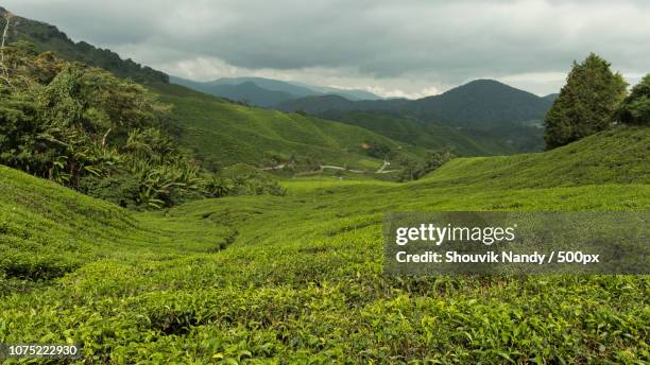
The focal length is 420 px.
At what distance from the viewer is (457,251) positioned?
10914 mm

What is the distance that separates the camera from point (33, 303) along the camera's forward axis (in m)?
10.2

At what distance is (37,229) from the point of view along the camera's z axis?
20.3m

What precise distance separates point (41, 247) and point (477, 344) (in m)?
18.3

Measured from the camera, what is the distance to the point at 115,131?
256 ft

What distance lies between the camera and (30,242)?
58.0ft

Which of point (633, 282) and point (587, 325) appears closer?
point (587, 325)

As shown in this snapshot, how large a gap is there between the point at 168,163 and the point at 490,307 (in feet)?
227

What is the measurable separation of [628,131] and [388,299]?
50.3m

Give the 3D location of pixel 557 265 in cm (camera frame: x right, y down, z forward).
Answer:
(594, 214, 1076)

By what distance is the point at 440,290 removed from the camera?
10.6m

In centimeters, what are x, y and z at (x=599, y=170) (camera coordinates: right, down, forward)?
(2336, -104, 3575)

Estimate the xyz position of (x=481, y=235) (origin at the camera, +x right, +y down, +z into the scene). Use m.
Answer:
(4.14, 1.39, 11.11)

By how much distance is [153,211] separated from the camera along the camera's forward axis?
54.2 metres

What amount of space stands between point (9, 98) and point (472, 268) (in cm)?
5240

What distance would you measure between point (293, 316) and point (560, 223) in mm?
10288

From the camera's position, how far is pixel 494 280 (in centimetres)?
1072

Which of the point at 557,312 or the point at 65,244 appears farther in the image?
the point at 65,244

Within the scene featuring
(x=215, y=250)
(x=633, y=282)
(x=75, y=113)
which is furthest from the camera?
(x=75, y=113)

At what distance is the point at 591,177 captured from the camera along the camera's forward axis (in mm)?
34812

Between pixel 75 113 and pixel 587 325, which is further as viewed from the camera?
pixel 75 113

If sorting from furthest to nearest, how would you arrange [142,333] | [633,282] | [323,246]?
[323,246], [633,282], [142,333]

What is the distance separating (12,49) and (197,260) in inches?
3285
